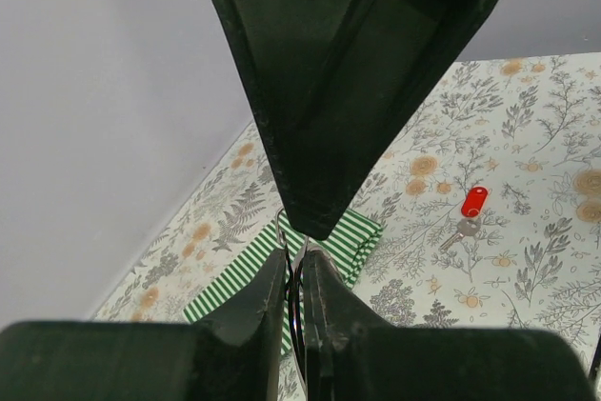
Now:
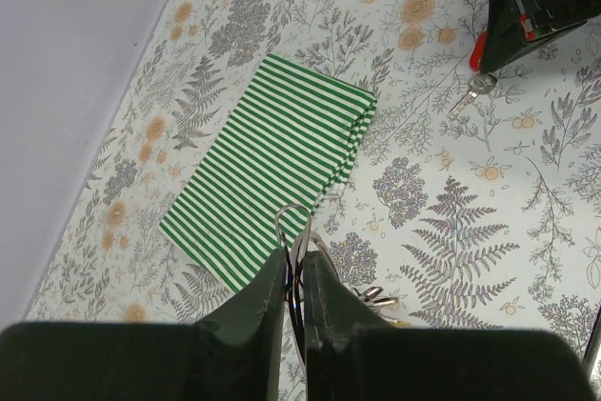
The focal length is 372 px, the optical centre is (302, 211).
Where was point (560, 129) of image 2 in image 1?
[532, 270]
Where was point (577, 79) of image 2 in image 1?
[546, 232]
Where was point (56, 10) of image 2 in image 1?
[154, 136]
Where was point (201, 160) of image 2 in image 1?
[231, 261]
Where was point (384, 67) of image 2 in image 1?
[392, 206]
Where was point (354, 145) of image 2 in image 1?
[358, 263]
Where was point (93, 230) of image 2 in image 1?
[126, 309]
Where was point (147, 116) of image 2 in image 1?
[197, 221]
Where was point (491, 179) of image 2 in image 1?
[472, 307]
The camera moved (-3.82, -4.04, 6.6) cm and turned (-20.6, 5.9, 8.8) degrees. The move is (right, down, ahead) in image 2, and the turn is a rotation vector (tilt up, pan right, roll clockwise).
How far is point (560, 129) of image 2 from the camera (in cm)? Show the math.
Match in image 1: (532, 270)
Lens distortion: small
Without the rotation = (532, 270) rotated by (20.6, -5.9, -8.8) degrees = (483, 103)
Shift in x = 483 − 560 = -77 px
Pixels from centre = 483 − 302 = 181 px
Depth = (focal length × move right − pixels from centre × move ahead) / shift = (372 × (-3.82) − 181 × 6.6) / (-77) = (-1421.04 − 1194.6) / (-77) = -2615.64 / (-77) = 34.0 cm
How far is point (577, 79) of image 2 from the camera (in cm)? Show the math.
Match in image 1: (546, 232)
Lens distortion: small
Without the rotation = (546, 232) rotated by (20.6, -5.9, -8.8) degrees = (497, 62)
Shift in x = 497 − 577 = -80 px
Pixels from centre = 497 − 302 = 195 px
Depth = (focal length × move right − pixels from centre × move ahead) / shift = (372 × (-3.82) − 195 × 6.6) / (-80) = (-1421.04 − 1287) / (-80) = -2708.04 / (-80) = 33.9 cm
